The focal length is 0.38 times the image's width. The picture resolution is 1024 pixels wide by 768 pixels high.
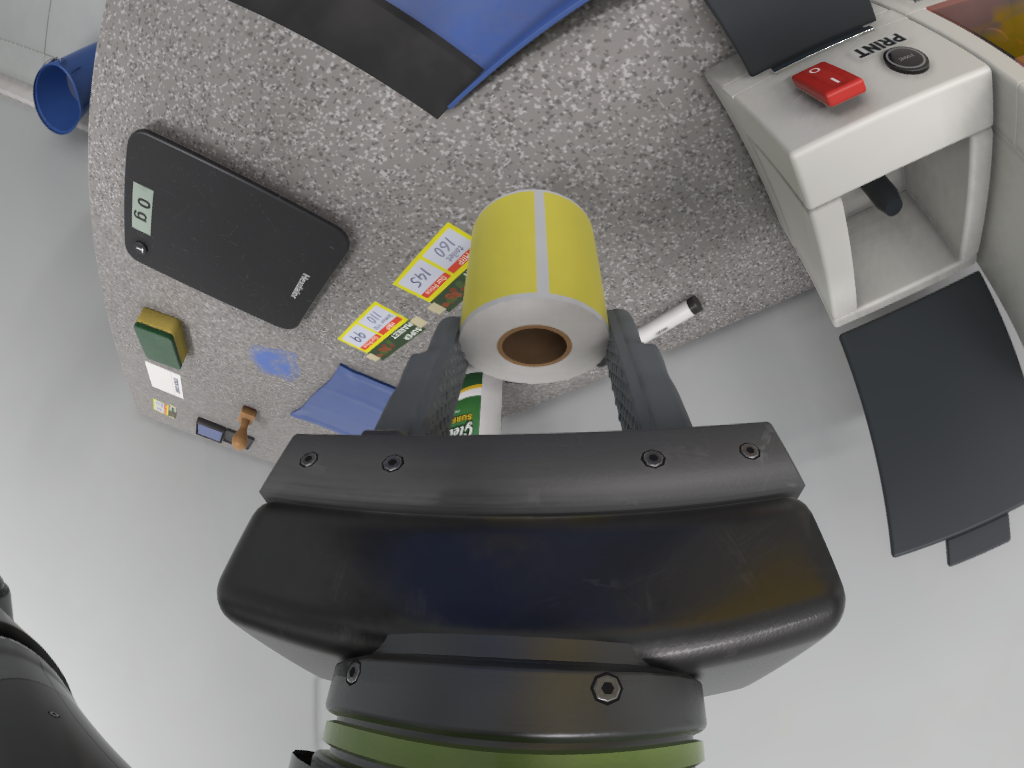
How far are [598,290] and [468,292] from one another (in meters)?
0.05

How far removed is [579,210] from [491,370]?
80 millimetres

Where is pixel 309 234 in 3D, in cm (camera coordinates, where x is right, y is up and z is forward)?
(-15.7, 11.6, 26.2)

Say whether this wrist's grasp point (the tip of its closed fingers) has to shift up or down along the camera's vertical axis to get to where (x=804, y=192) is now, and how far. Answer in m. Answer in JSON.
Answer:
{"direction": "up", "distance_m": 0.060}

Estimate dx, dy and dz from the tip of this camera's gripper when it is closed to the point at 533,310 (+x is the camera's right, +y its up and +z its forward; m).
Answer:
(-0.002, 0.004, -0.031)

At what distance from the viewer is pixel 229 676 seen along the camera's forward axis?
0.63 meters

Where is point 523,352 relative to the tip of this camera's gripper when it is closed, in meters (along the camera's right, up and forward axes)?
(-0.005, -0.008, 0.001)

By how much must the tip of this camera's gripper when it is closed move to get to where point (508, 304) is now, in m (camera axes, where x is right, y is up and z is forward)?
(-0.011, 0.005, -0.034)

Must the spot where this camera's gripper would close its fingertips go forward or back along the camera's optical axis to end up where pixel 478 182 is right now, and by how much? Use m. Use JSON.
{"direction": "forward", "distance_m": 0.087}

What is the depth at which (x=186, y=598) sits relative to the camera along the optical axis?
2.106 feet

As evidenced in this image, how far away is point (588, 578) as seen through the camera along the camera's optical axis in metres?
0.05

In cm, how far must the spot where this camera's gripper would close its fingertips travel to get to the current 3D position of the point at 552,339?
0.8

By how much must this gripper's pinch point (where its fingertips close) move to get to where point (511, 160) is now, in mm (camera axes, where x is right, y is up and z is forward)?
(-10, 127, 71)

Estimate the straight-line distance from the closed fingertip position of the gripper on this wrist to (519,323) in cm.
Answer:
2.6

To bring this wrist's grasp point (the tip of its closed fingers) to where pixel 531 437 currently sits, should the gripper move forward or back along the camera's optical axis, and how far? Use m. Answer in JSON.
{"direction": "back", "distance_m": 0.084}

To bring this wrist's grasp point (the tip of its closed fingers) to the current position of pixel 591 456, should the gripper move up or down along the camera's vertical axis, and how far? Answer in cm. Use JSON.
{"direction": "down", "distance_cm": 3.5}

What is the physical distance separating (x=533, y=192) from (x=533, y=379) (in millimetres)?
82

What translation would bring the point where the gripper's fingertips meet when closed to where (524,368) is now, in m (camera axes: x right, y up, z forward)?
(-0.004, -0.015, 0.002)

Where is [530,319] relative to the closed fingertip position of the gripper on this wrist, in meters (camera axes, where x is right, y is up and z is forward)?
(-0.003, 0.001, -0.027)

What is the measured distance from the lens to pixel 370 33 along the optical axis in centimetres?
14.6
